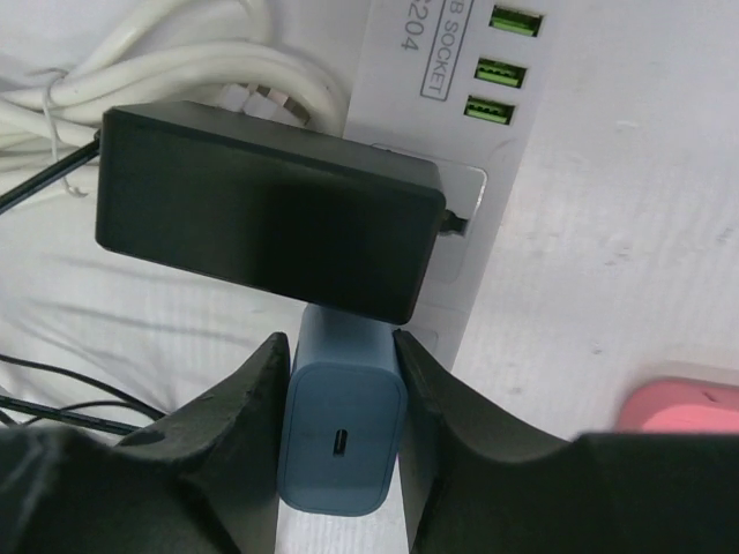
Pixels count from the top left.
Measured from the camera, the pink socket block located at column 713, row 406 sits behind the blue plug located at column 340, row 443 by 6.1 cm.
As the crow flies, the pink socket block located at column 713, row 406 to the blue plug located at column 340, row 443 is 13.4 cm.
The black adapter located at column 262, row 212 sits 9.6 cm from the camera.
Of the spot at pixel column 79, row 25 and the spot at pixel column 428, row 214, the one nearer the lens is the spot at pixel column 428, row 214.
